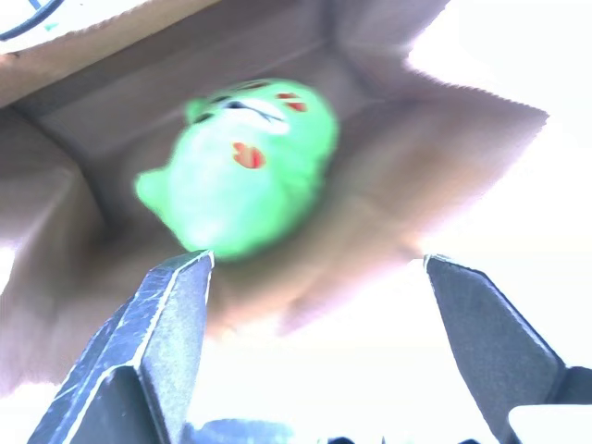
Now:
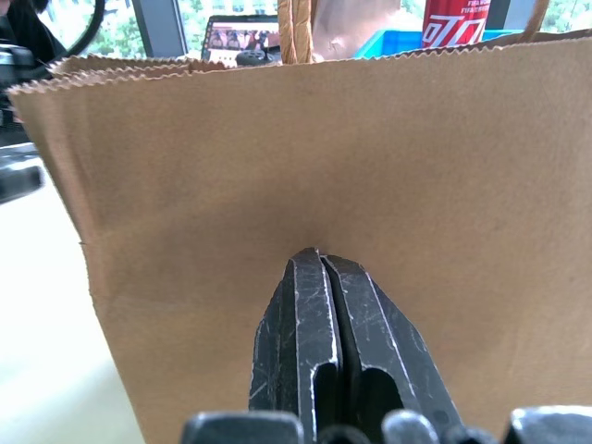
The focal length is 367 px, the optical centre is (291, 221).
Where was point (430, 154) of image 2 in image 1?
out of view
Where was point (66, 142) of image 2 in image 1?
out of view
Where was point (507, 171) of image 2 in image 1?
out of view
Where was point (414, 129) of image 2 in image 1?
out of view
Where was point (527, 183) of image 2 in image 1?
out of view
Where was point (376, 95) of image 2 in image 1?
out of view
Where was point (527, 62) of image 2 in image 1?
out of view
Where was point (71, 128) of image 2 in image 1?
out of view
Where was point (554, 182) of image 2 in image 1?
out of view
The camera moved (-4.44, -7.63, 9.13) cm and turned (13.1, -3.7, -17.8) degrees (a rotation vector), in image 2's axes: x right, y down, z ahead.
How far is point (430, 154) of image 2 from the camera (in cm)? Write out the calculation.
Same point in image 1: out of view, so can't triangulate
Depth ~ 9.7 cm
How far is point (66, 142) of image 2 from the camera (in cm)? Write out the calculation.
Same point in image 1: out of view, so can't triangulate
Depth ~ 8.5 cm
